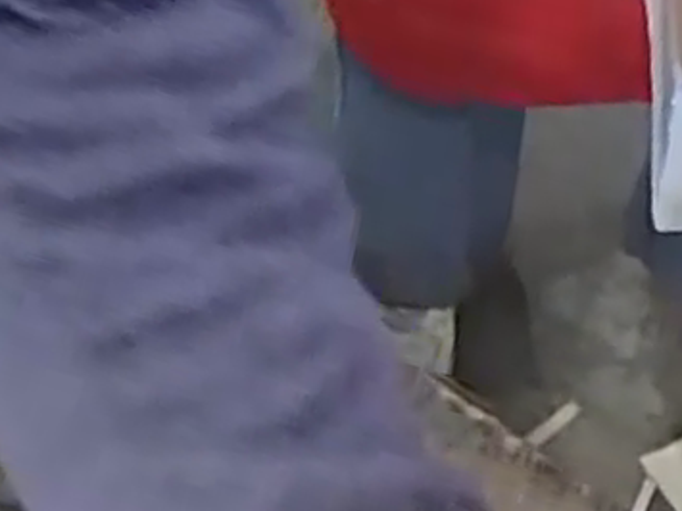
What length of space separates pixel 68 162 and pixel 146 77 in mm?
23

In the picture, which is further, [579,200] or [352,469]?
[579,200]

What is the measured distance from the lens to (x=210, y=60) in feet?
0.932

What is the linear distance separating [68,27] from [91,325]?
2.26 inches

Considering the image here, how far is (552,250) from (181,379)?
999 millimetres

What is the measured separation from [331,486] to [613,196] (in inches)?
40.85

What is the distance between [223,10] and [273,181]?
3.7cm

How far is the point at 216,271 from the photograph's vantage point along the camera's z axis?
10.84 inches

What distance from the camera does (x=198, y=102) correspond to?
0.280 metres

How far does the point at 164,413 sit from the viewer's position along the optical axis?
0.885ft

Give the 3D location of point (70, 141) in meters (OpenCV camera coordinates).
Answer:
(-0.051, -0.022, 0.268)

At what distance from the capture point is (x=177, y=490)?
0.269 meters

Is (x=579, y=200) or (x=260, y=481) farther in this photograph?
(x=579, y=200)

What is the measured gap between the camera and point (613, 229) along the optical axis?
126.6 cm

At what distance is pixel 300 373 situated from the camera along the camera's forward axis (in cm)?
28.2

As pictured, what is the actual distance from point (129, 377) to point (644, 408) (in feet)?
3.331

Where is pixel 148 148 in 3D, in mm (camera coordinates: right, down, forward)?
(-37, -21, 274)

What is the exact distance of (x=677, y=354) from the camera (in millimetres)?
1250

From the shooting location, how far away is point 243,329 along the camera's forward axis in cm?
27.7

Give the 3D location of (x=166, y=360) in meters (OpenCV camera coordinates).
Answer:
(-0.033, 0.020, 0.270)
